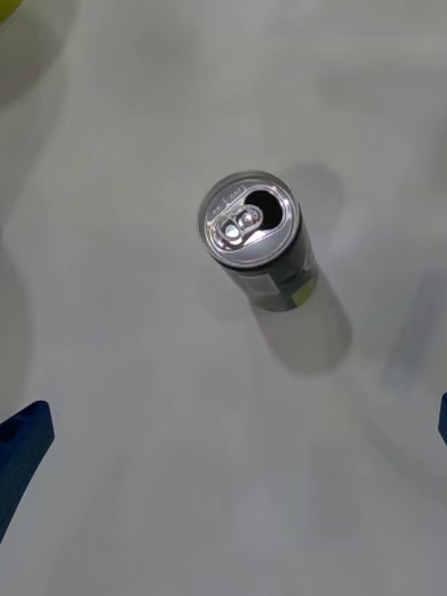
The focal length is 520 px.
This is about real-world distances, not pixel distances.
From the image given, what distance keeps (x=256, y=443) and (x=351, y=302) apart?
109 millimetres

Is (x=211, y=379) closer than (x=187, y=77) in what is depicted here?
Yes

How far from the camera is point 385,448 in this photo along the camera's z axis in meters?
0.311

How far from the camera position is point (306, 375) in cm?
33.3

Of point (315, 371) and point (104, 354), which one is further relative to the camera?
point (104, 354)

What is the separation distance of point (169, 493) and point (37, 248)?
0.689ft

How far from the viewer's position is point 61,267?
401 mm

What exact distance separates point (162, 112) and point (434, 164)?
0.213 m

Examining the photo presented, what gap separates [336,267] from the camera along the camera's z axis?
1.130 ft

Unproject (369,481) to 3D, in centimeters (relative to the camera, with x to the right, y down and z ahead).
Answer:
(8.7, 10.9, 30.9)

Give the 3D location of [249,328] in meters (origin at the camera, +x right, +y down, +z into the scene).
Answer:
(0.018, 0.020, 0.350)

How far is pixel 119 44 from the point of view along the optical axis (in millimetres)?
441

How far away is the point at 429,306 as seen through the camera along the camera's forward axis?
0.323 m

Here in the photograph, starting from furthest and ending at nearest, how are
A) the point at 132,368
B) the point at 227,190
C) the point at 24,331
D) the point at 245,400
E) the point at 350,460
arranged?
the point at 24,331
the point at 132,368
the point at 245,400
the point at 350,460
the point at 227,190

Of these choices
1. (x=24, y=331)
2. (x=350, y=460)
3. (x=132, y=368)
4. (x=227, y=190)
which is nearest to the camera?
(x=227, y=190)

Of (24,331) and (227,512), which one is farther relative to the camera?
(24,331)

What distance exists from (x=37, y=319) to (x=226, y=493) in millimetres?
187

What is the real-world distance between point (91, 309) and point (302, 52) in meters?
0.255

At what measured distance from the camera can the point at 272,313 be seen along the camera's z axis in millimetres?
349

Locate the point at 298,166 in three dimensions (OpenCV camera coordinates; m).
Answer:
(0.055, -0.096, 0.369)

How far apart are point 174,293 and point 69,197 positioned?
0.410 ft

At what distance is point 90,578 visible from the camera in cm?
34.0

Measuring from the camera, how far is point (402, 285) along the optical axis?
330 millimetres
